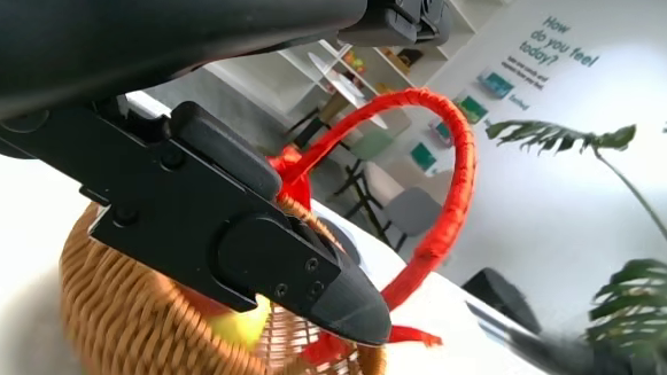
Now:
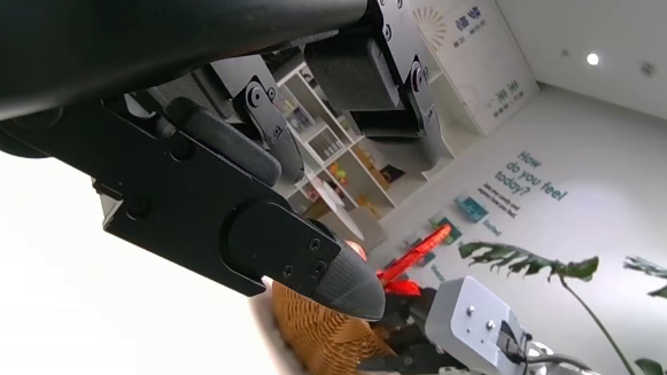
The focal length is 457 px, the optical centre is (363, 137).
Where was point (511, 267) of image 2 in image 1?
[542, 144]
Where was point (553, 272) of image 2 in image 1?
[587, 144]
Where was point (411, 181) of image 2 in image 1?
[431, 62]
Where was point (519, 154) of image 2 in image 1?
[545, 20]
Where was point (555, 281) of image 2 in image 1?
[587, 153]
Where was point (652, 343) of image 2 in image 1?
out of view
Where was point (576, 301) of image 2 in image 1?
[610, 171]
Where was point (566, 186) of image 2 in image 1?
[597, 50]
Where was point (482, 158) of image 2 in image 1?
[505, 30]
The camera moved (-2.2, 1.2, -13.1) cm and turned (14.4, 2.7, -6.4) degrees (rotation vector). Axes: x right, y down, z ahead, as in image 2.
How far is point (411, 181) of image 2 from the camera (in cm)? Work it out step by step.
Match in image 1: (431, 62)
Lens distortion: small
Corrected for the turn = (431, 62) rotated by (-14.4, -2.7, 6.4) degrees = (410, 184)
Shift in y = 184 - 181 = 3 px, too small to triangulate
Depth by eye ~ 435.9 cm
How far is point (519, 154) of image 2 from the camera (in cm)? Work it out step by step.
Match in image 1: (545, 20)
Lens distortion: small
Corrected for the turn = (545, 20) rotated by (-14.4, -2.7, 6.4) degrees = (521, 157)
Shift in y = 157 - 154 = 3 px, too small to triangulate
Depth by eye ~ 381.2 cm
